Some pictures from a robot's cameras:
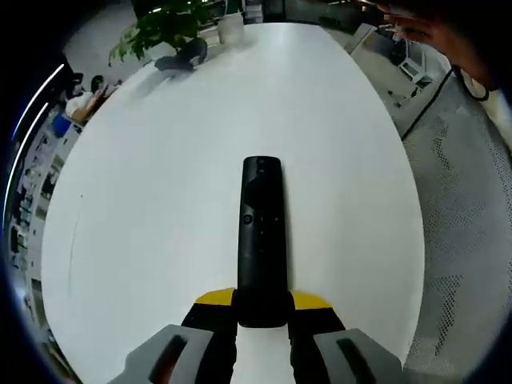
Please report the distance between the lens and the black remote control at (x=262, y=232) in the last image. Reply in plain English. Its depth is about 12 centimetres.
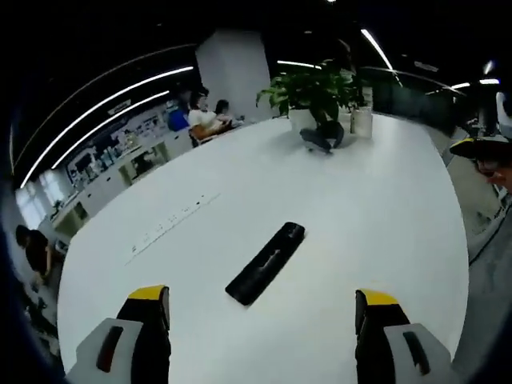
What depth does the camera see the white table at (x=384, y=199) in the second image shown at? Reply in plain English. Estimated at 29 centimetres.
